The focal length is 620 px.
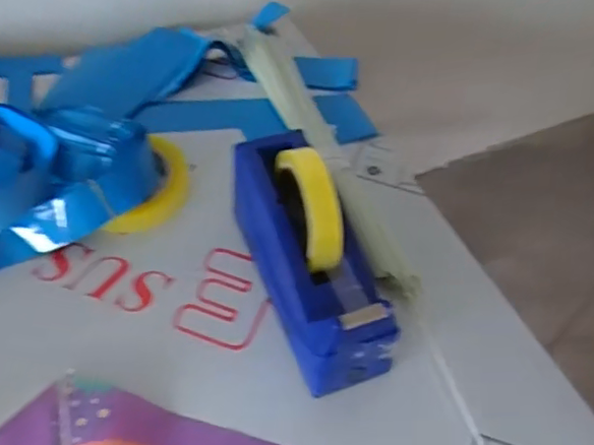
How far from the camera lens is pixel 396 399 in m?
0.485

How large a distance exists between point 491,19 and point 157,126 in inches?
39.98

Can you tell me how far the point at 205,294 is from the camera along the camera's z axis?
0.539 metres

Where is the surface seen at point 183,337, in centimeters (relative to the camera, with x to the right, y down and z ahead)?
(-9.4, 9.6, 51.2)

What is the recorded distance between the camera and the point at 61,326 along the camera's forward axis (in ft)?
1.670

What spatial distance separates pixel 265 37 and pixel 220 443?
0.483 meters

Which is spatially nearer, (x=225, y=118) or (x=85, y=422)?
(x=85, y=422)

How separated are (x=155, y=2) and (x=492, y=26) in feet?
2.482

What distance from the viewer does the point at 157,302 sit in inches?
20.91

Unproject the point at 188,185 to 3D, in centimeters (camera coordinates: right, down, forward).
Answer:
(-10.7, -3.7, 60.6)

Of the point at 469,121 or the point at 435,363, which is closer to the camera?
the point at 435,363

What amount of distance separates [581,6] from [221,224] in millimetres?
1120

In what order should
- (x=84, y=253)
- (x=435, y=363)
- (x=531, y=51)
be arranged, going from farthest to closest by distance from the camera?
(x=531, y=51) → (x=84, y=253) → (x=435, y=363)

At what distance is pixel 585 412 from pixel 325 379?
212mm

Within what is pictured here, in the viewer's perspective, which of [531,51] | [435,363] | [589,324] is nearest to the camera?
[435,363]

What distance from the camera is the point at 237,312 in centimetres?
52.9

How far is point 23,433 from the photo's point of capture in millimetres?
453

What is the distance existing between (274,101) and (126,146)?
191mm

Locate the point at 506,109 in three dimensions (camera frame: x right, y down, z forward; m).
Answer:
(0.482, -0.262, 1.420)

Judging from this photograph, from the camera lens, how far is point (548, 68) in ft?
4.495

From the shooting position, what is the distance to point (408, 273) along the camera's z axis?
1.798 ft

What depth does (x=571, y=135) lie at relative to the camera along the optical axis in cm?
149.3

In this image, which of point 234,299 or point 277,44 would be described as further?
point 277,44
